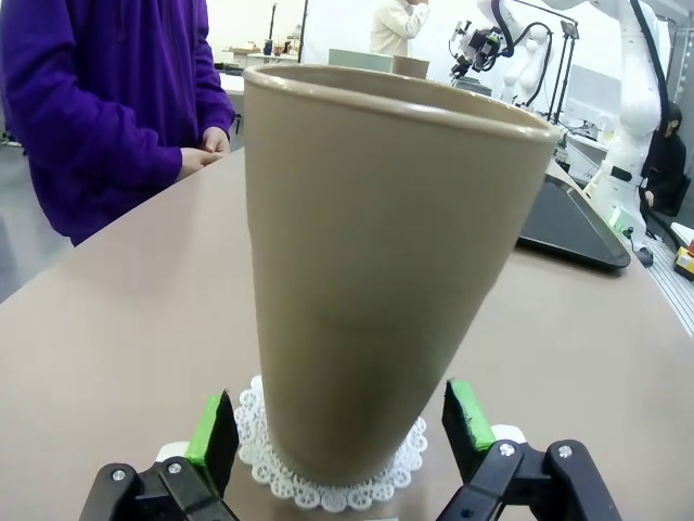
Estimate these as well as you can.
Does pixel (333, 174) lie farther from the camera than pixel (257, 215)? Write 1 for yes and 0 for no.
0
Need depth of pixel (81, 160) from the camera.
43.7 cm
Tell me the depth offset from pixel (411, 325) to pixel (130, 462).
5.3 cm
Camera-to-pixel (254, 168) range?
9.2 cm
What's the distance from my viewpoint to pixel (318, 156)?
7.5 cm
